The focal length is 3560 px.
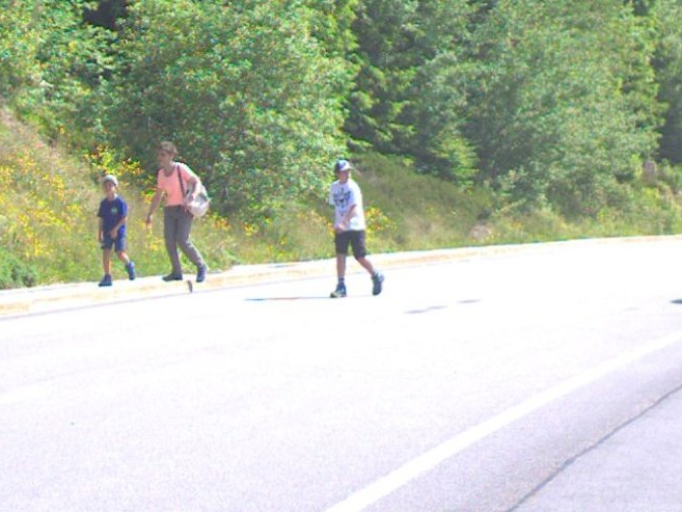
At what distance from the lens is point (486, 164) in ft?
248

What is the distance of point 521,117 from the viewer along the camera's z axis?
79016 mm

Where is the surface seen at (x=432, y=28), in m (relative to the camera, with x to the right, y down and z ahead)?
(2.05, -5.05, 79.63)

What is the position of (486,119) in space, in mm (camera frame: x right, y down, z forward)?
(3079, -2880, 75765)

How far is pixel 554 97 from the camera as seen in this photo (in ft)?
253

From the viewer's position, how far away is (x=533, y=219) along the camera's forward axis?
2807 inches

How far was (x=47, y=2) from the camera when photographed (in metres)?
51.9

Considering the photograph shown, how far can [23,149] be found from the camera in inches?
1982

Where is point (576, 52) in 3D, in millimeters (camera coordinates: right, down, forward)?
(5144, -4419, 78146)

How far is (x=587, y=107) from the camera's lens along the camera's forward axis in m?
78.0

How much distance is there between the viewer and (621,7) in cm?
7895

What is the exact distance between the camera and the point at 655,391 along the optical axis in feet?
74.9
